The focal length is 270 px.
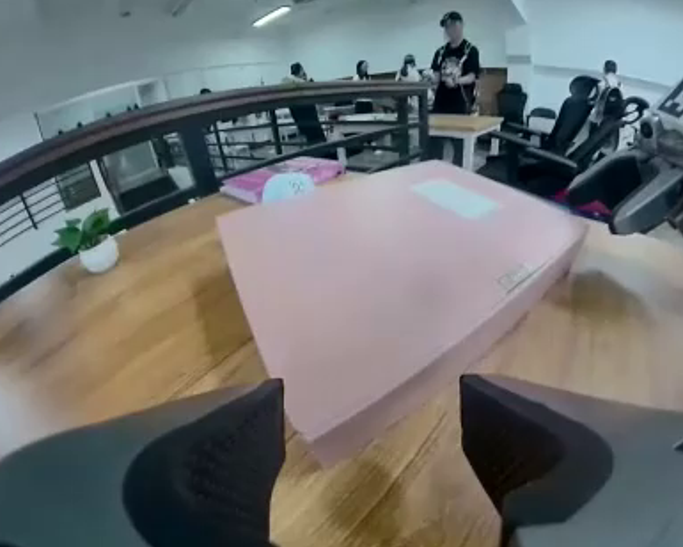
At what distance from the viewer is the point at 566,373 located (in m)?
0.16

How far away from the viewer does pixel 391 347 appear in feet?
0.45

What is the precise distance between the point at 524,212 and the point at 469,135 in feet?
4.71

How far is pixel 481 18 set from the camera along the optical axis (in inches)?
115.70

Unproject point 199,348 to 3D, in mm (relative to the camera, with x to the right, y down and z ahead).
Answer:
(-126, 68, 225)

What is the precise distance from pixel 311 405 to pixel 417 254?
12.8 centimetres

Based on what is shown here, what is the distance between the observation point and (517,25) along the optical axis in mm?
2659

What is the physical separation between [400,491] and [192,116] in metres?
0.78

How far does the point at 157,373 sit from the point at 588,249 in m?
0.50

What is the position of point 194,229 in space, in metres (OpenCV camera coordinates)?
(-0.257, -0.072, 0.439)

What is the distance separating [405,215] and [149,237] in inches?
17.99

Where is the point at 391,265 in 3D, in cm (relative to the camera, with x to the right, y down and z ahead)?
(3.5, -0.5, 18.7)

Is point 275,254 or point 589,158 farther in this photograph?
point 589,158

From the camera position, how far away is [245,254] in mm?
209

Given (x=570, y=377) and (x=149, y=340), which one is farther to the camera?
(x=149, y=340)

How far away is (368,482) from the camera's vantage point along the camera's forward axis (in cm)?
13.1

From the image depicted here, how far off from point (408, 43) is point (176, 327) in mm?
5812

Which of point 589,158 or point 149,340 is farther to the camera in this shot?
point 589,158

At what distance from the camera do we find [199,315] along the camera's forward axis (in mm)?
262

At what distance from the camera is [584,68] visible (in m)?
2.32

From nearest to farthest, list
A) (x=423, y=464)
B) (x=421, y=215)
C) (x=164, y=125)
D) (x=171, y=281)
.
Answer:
(x=423, y=464) < (x=421, y=215) < (x=171, y=281) < (x=164, y=125)

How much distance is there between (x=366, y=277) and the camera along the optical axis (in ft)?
0.59

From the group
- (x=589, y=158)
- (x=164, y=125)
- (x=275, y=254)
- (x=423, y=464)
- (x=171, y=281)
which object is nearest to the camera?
(x=423, y=464)
